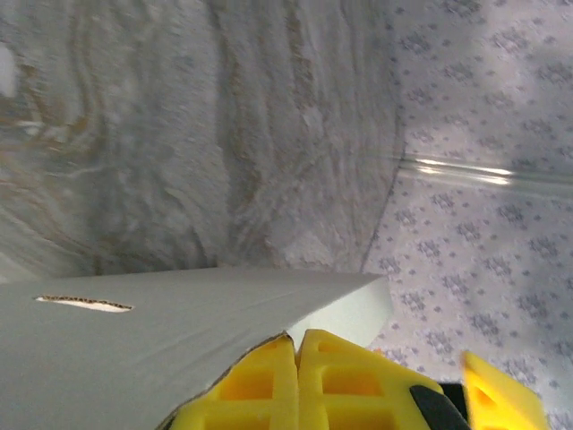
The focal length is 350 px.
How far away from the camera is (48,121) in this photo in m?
0.168

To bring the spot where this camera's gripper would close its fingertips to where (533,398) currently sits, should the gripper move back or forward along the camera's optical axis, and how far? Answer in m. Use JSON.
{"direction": "forward", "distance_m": 0.045}

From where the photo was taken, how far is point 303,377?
65mm

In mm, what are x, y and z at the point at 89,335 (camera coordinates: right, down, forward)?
(-53, 32, 92)

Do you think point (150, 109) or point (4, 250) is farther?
point (150, 109)

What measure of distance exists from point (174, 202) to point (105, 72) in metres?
0.091

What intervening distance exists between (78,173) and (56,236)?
35 mm

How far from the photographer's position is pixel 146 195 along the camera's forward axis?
0.738 ft

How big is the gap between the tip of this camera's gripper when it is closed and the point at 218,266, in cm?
21.9

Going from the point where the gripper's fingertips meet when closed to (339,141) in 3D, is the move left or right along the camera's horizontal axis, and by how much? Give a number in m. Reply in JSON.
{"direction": "right", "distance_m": 0.063}

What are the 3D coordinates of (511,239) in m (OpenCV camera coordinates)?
(0.431, 0.047, 0.680)

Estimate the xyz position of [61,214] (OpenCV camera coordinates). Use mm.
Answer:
(-120, -1, 182)

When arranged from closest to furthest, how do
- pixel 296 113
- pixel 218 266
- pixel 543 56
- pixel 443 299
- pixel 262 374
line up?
1. pixel 262 374
2. pixel 218 266
3. pixel 296 113
4. pixel 543 56
5. pixel 443 299

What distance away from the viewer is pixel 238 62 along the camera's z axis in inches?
10.65

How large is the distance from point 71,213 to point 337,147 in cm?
33.8

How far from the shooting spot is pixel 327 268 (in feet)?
1.700

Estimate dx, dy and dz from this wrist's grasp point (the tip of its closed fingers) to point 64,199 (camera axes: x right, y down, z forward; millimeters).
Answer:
(-119, -43, 89)

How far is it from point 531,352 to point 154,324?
2.267 ft

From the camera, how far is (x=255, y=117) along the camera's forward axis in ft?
0.991

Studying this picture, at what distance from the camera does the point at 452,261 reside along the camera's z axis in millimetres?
703

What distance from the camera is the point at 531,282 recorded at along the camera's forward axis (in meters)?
0.634

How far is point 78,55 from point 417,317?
67.5 cm

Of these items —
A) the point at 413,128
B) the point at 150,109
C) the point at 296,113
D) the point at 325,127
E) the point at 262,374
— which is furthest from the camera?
the point at 413,128

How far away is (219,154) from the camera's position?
27.4 cm

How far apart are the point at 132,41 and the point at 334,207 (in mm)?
345

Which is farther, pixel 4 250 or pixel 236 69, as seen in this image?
pixel 236 69

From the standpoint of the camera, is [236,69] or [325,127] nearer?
[236,69]
